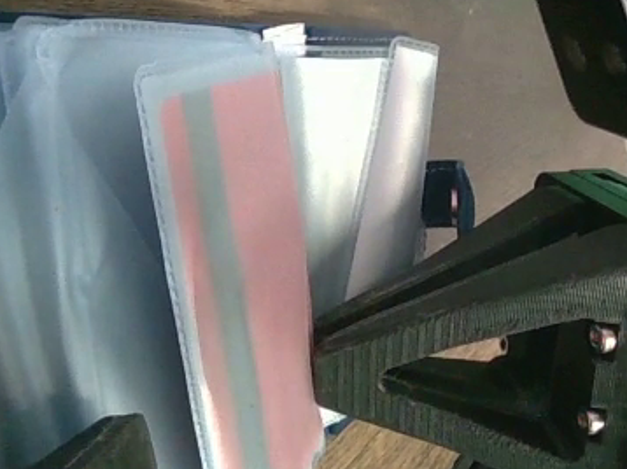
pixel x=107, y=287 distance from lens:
10.3 cm.
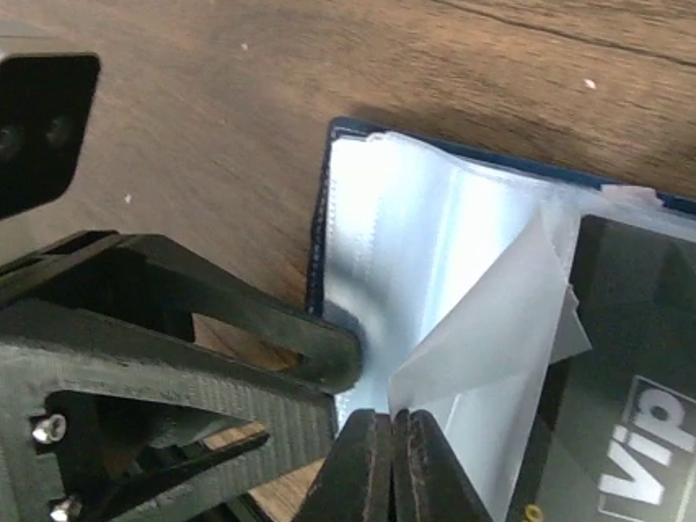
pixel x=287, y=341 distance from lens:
18.5 cm.
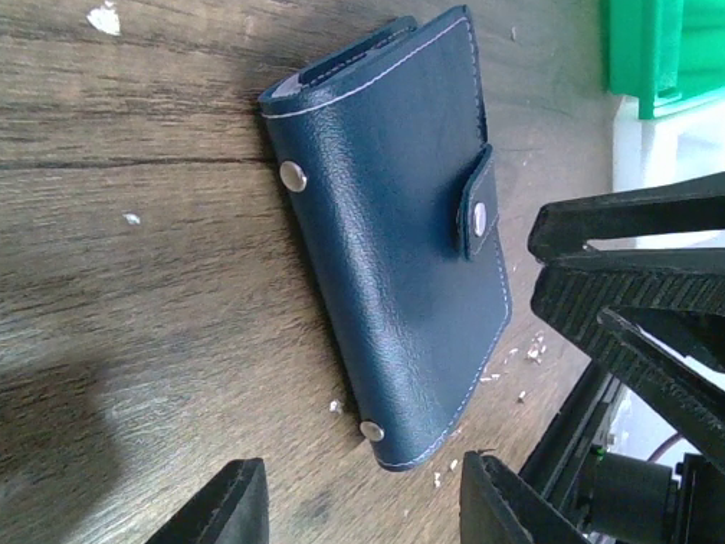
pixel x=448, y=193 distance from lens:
14.9 cm.
